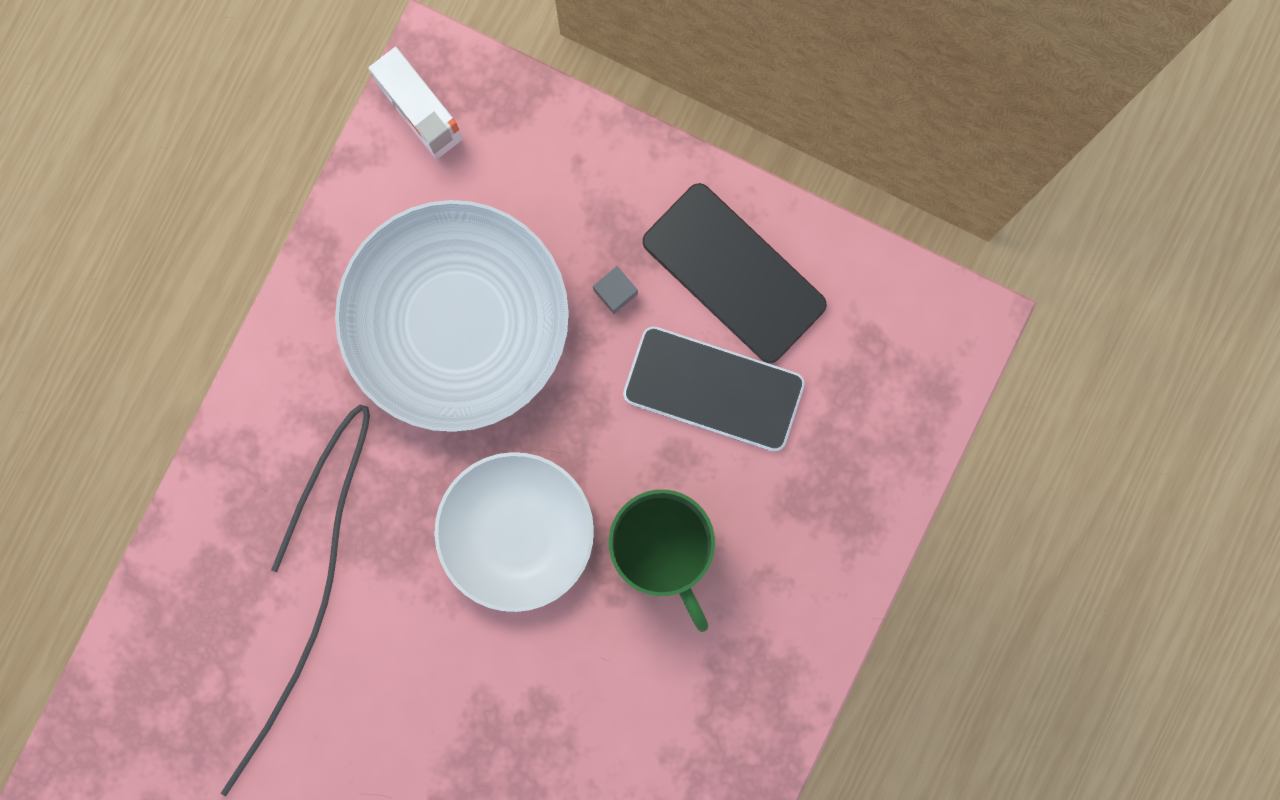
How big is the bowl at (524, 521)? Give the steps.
Actual span ≈ 12.9 cm
Edges: (458, 588), (569, 476)
Span in pixels = √((569 - 458)² + (588 - 476)²) = 158 px
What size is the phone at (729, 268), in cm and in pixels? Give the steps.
Actual span ≈ 15.3 cm
Edges: (668, 210), (800, 335)
Span in pixels = √((800 - 668)² + (335 - 210)²) = 182 px
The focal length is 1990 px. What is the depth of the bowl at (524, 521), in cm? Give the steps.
Distance = focal length × actual span / span in pixels = 1990 × 12.9 / 158 = 162.5 cm
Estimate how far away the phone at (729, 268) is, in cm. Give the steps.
Distance = focal length × actual span / span in pixels = 1990 × 15.3 / 182 = 167.3 cm
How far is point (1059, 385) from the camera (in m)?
2.534
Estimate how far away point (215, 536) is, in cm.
166.2
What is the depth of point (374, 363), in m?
1.653
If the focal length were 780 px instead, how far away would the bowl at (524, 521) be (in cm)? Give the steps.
Distance = focal length × actual span / span in pixels = 780 × 12.9 / 158 = 63.7 cm
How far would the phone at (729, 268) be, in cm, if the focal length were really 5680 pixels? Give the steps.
Distance = focal length × actual span / span in pixels = 5680 × 15.3 / 182 = 477.5 cm
